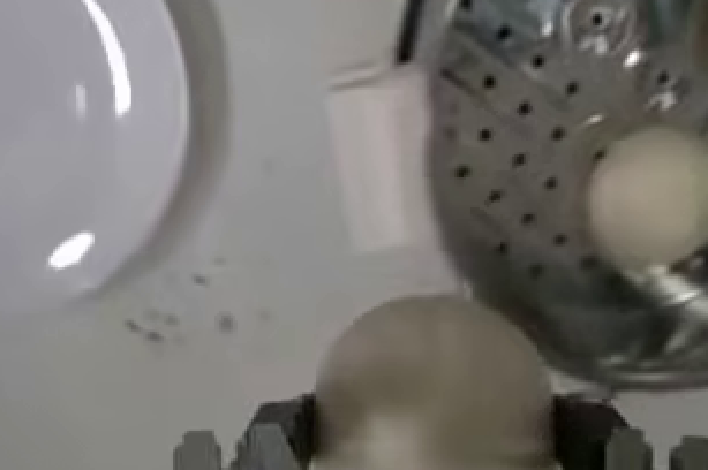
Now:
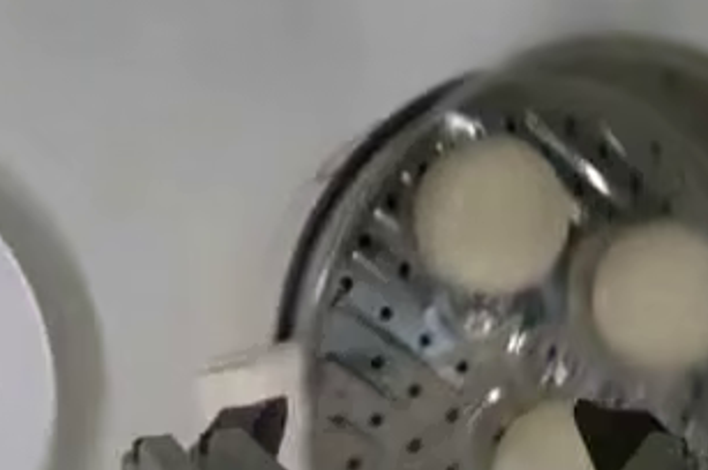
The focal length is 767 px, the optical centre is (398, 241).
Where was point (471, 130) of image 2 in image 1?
out of view
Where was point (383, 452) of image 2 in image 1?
[490, 163]
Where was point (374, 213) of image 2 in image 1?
out of view
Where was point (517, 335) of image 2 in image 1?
[630, 59]
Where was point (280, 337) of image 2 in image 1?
[401, 58]
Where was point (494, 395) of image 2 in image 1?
[600, 117]
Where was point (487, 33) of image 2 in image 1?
out of view
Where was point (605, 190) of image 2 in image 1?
out of view
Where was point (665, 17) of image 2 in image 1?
out of view
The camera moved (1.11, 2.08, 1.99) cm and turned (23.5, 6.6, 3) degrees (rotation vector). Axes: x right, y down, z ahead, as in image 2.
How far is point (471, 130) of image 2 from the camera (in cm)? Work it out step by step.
Same point in image 1: out of view, so can't triangulate
Depth by eye ≈ 37.9 cm
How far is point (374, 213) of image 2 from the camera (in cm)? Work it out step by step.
Same point in image 1: out of view, so can't triangulate
Depth by eye ≈ 37.1 cm
